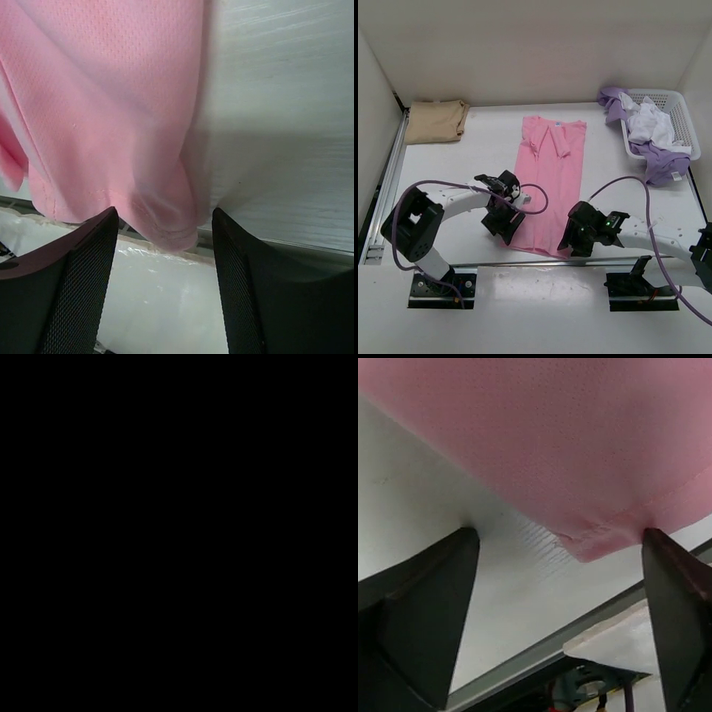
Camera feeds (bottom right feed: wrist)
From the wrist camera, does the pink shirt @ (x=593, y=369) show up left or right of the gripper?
right

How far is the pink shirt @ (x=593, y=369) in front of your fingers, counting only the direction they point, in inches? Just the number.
0.3

